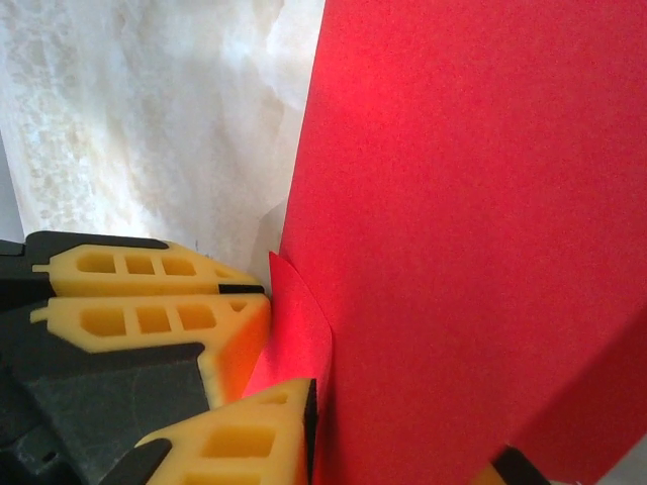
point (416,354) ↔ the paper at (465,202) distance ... 3.2cm.
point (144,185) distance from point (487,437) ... 18.3cm.
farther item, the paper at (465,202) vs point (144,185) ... Point (144,185).
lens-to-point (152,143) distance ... 17.6cm.
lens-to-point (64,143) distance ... 27.4cm.
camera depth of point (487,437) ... 6.4cm.
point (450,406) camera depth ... 7.4cm.
